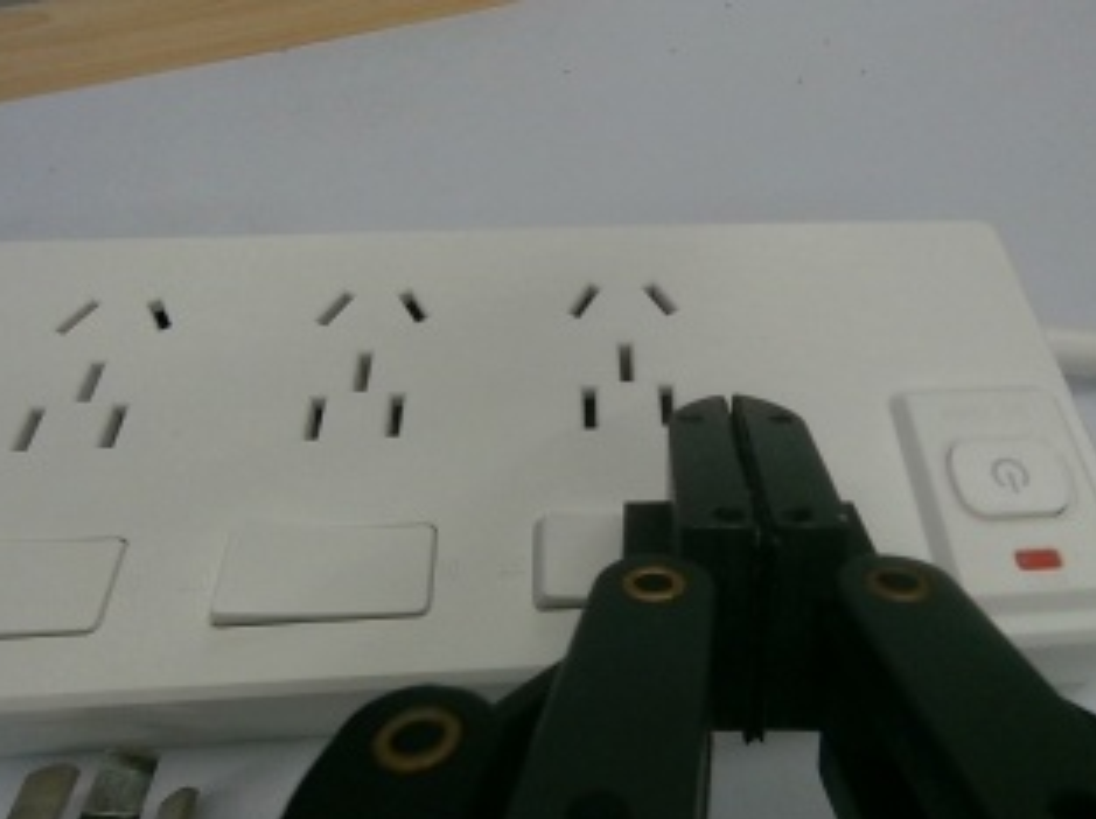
I'm about to grab the little switch button at (1010, 474). How wide is it?
1.8 cm.
